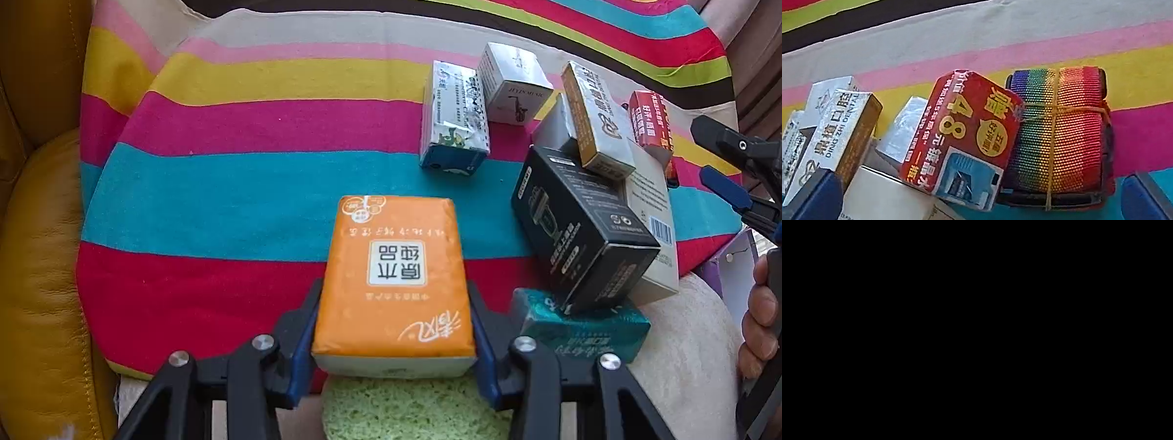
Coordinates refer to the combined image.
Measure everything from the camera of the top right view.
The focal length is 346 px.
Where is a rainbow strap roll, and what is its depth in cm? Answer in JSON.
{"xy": [1060, 134], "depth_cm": 16.6}
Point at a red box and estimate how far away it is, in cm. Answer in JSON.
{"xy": [964, 134], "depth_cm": 15.0}
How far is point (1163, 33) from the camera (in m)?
0.222
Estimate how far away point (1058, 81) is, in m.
0.186
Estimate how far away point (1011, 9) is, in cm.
28.4
